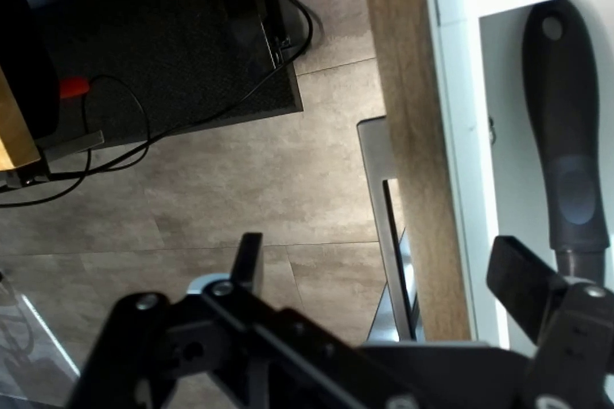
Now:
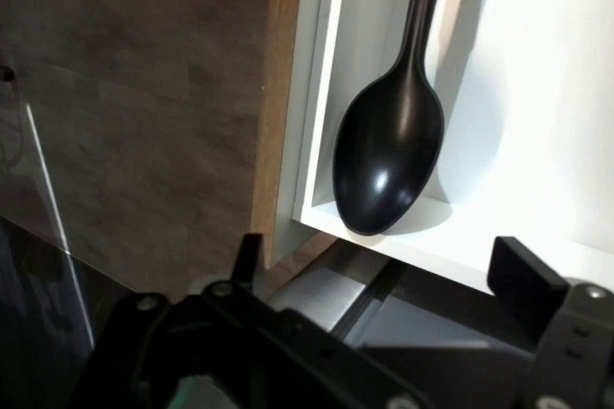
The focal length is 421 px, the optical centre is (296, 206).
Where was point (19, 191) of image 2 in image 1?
[43, 373]
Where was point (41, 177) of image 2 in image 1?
[58, 355]
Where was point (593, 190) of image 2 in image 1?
hidden
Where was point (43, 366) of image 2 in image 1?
out of view
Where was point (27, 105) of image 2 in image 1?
[23, 296]
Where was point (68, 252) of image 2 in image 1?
out of view
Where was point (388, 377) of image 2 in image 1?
on the gripper
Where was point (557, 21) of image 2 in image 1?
[413, 283]
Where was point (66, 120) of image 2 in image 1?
[62, 298]
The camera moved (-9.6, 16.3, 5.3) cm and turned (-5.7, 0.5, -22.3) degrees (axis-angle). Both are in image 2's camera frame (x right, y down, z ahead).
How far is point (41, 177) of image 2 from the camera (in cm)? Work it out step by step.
In image 1: (58, 355)
Lens distortion: small
Corrected for the turn = (58, 355) rotated by (5.7, -0.5, 22.3) degrees = (27, 212)
Parallax in y = 212 - 177 = 35 px
Pixels from centre = 212 - 206 = 6 px
Depth = (focal length * move down - pixels from centre * move ahead) / parallax = (421 * 16.3 - 6 * 5.3) / 35 = (6862.3 - 31.8) / 35 = 6830.5 / 35 = 195.2 cm
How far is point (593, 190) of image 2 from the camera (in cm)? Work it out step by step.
In image 1: hidden, so can't triangulate
Estimated depth: about 27.1 cm
